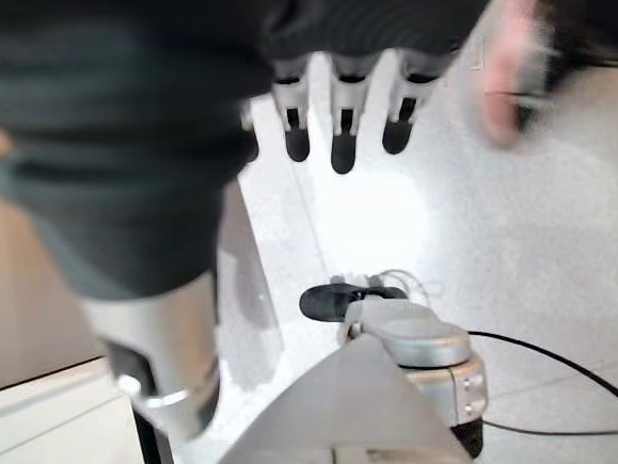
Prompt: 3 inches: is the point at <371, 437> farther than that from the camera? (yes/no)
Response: yes

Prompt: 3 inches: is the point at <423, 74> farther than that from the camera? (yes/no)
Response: yes

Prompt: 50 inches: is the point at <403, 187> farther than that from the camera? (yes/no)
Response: no

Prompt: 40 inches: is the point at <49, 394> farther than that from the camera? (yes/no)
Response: no

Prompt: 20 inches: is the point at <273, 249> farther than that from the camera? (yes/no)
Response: yes

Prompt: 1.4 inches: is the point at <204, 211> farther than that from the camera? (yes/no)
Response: yes

